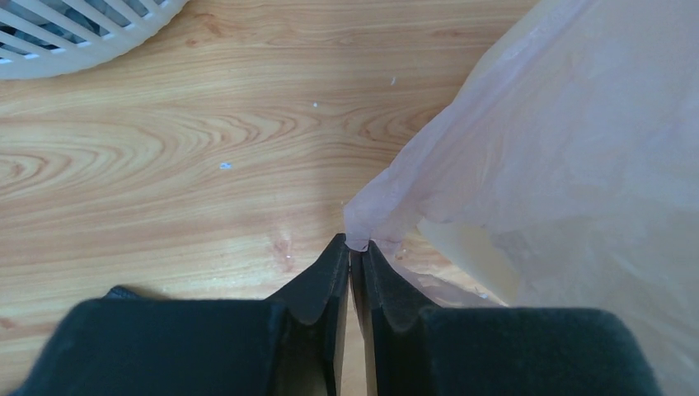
Q1. Moving the gripper left: does that take it away from the basket seen at [62, 35]?
[a] Yes
[b] No
A1. b

Q2. Given that the basket seen at [62, 35] won't move, must the trash bag seen at [549, 165] go left or right to reach it?
[a] right
[b] left
A2. b

Q3. The trash bag seen at [549, 165] remains still. In the picture, must the basket seen at [62, 35] travel down or up to get to it?
[a] up
[b] down
A3. b

Q4. Would moving the gripper ahead by 7.1 cm carry its fingertips past the basket seen at [62, 35]?
[a] No
[b] Yes
A4. a

Q5. From the camera's point of view, does the trash bag seen at [549, 165] need to move closer or farther to get to the basket seen at [62, 35]?
[a] closer
[b] farther
A5. a

